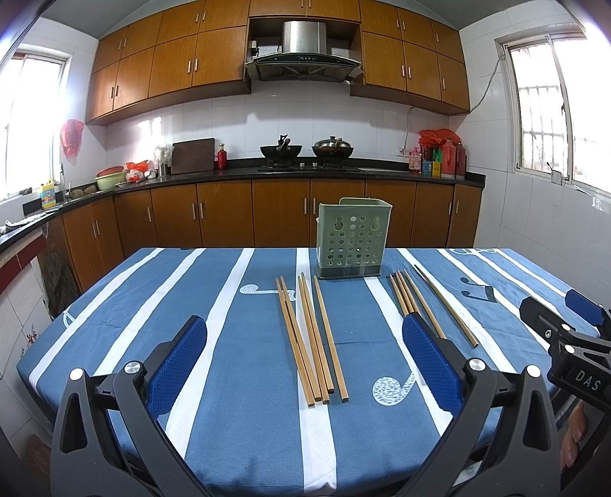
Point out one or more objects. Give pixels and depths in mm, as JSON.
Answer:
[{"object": "tablecloth", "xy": [237, 356], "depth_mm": 254}, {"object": "stove", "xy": [301, 168], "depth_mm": 1561}, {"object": "green perforated utensil holder", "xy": [353, 240], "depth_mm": 418}]

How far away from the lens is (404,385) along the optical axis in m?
0.210

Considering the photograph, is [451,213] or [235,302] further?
[451,213]

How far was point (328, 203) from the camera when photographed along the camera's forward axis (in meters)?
1.547

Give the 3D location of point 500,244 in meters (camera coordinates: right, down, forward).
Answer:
(1.611, -0.034, 1.442)

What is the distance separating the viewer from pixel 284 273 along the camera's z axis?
460mm

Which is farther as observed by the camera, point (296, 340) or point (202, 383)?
point (296, 340)

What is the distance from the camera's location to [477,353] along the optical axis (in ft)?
0.767

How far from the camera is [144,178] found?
1.700 meters

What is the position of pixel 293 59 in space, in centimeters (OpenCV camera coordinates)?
(-7.9, -133.3, 127.4)

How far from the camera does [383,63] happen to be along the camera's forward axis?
4.489ft

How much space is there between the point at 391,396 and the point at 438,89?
7.404ft

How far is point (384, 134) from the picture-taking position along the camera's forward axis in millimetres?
1924

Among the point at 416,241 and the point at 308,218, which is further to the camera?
the point at 416,241

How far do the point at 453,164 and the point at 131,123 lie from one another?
10.084 feet

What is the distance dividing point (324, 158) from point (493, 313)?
62.99 inches

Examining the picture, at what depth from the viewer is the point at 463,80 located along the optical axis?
141.2cm

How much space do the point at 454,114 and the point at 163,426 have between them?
2.767 metres
